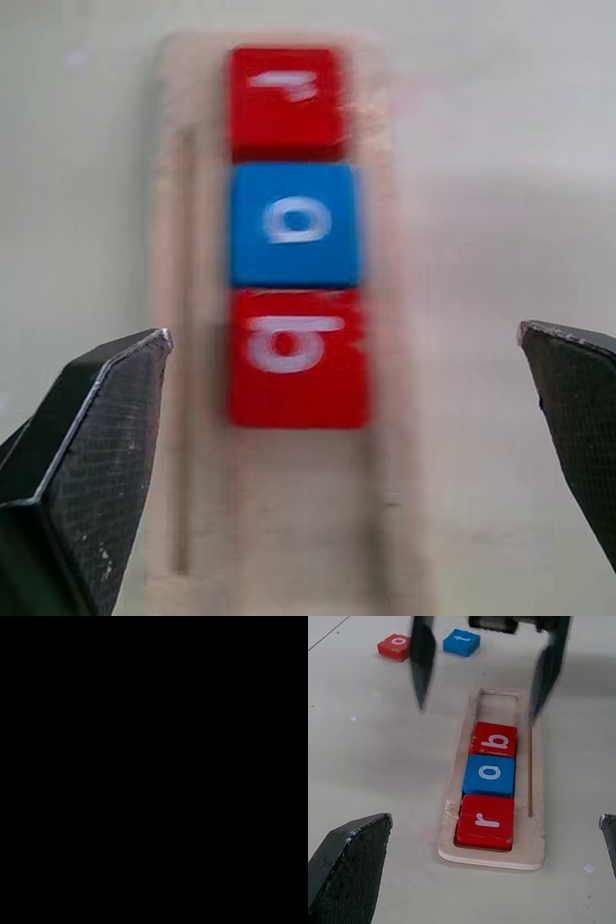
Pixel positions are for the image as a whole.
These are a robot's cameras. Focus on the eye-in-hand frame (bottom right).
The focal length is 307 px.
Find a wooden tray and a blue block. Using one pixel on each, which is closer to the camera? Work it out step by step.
Wooden tray: at (537, 844), depth ≈ 16.8 cm
Blue block: at (460, 641), depth ≈ 30.3 cm
Comparison: 16.8 < 30.3
Answer: wooden tray
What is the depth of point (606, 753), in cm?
22.0
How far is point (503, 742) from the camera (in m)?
0.211
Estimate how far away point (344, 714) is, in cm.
23.4
